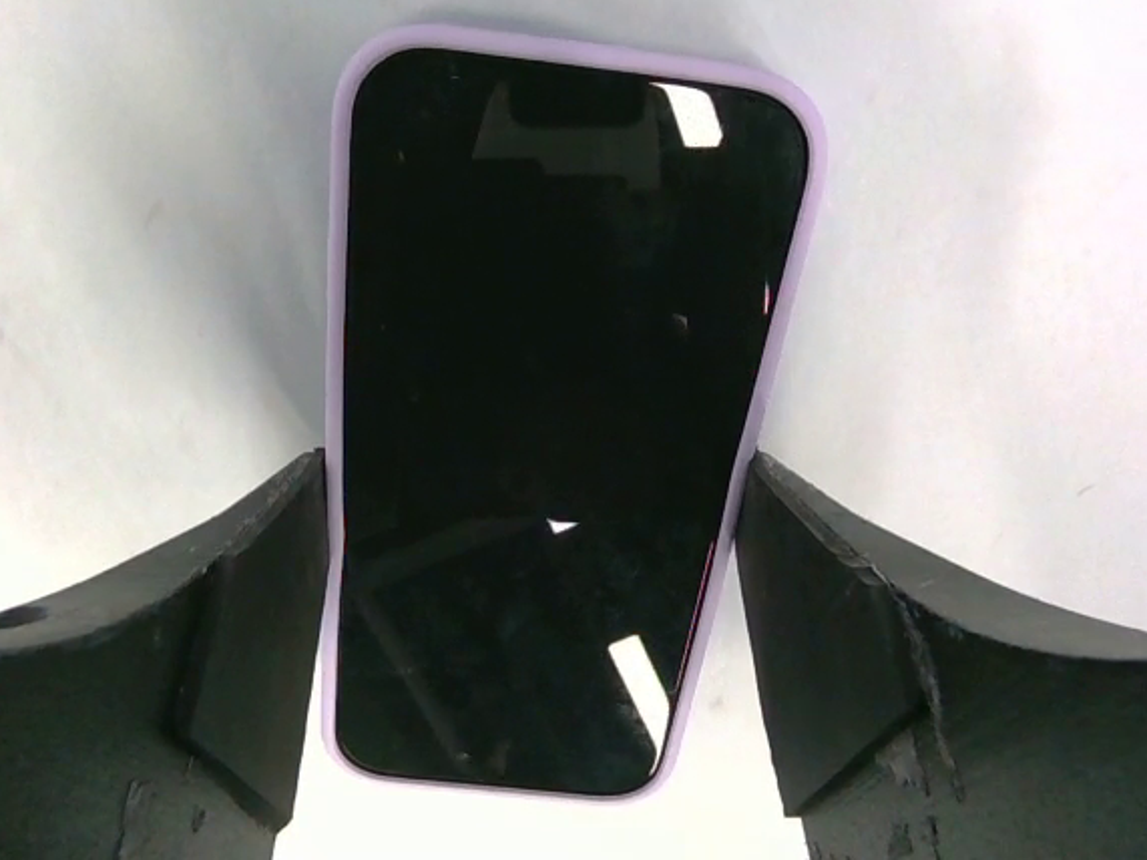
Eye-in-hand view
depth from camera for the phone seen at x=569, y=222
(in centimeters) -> I'd estimate 12.4 cm.
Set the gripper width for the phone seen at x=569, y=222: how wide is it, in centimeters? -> My estimate is 7.6 cm.
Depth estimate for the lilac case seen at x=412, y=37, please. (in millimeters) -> Its depth is about 116 mm.
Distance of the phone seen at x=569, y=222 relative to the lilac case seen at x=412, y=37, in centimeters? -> I get 3.6 cm.
